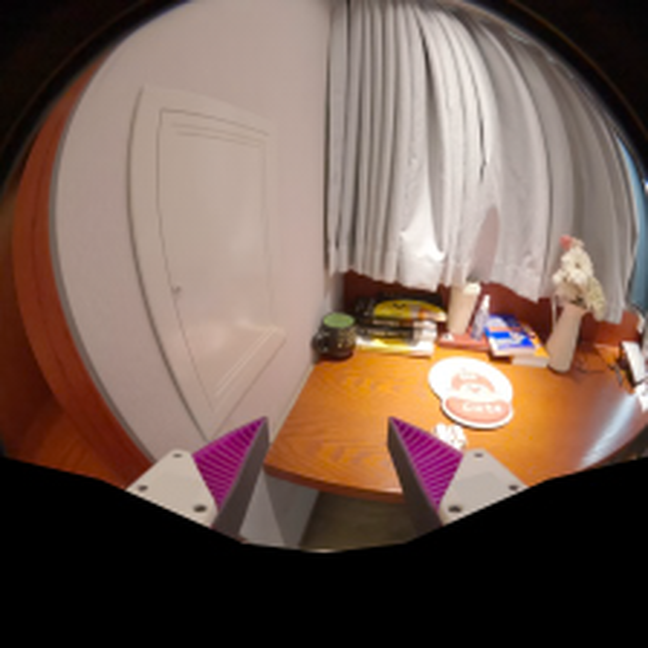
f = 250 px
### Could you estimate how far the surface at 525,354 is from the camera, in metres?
It's roughly 0.544 metres from the lens.

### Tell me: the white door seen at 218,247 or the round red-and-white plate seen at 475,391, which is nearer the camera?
Closer: the white door

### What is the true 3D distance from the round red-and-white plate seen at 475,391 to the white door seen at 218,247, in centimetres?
Roughly 57.5 centimetres in a straight line.

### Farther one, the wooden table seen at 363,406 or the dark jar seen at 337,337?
Probably the dark jar.

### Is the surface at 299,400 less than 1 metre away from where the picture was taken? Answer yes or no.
Yes.

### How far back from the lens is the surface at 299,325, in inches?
Roughly 20.0 inches.

